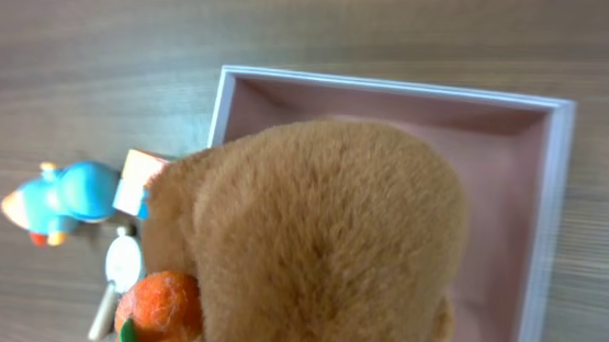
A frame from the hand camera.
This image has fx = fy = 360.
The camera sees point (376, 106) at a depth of 244 mm.
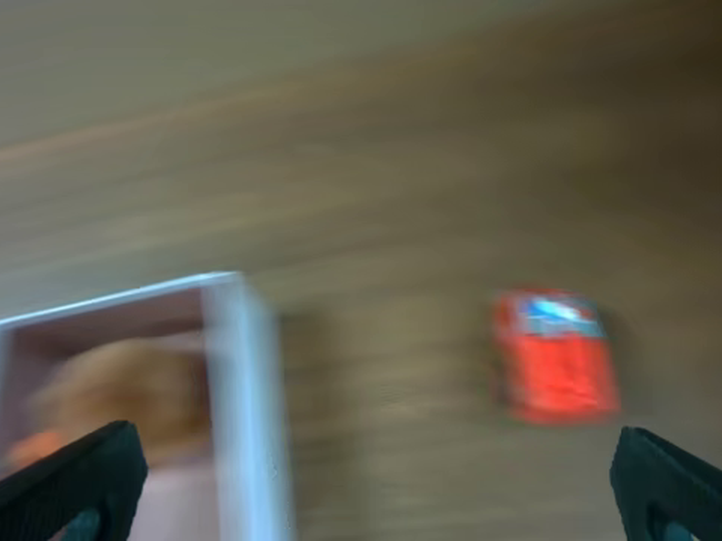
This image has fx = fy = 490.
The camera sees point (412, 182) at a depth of 461 mm.
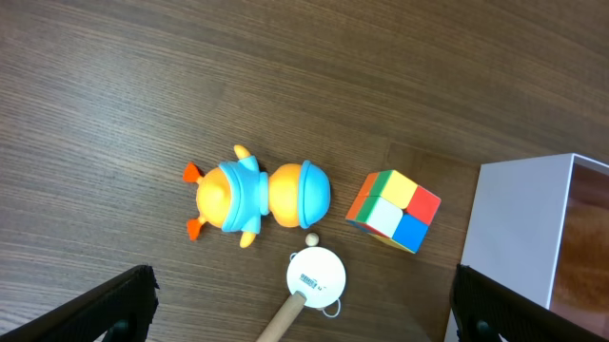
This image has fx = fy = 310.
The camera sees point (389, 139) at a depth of 302 mm.
